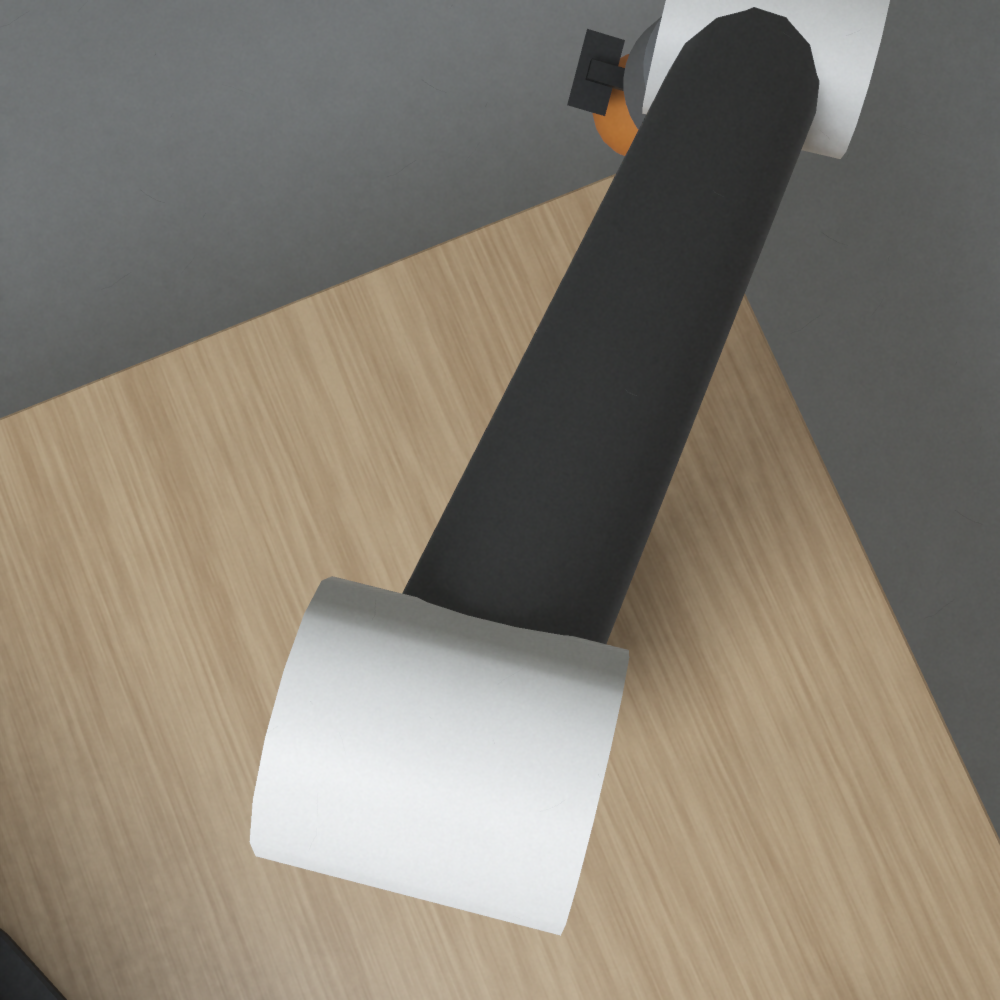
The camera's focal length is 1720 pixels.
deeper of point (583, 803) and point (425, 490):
Point (425, 490)
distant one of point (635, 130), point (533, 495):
Point (635, 130)
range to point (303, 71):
200.8 cm
